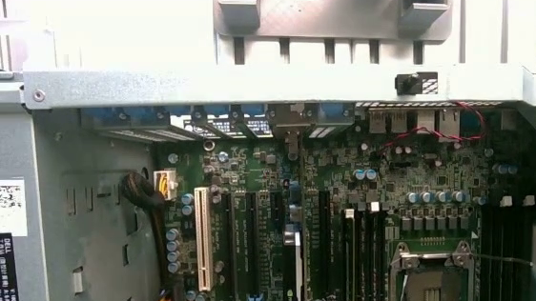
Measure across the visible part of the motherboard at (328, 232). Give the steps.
Real size: about 27.7 cm
Opposite edges: (166, 238), (485, 228)
Size in pixels = sqrt((485 - 166)^2 + (238 - 228)^2) = 319 px
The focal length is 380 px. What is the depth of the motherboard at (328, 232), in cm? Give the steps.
Depth = focal length * real size / size in pixels = 380 * 27.7 / 319 = 33.0 cm
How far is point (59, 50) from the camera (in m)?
0.315
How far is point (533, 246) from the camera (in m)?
0.335
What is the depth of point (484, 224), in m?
0.331
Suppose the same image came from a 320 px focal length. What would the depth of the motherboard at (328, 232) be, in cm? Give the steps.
Depth = focal length * real size / size in pixels = 320 * 27.7 / 319 = 27.8 cm
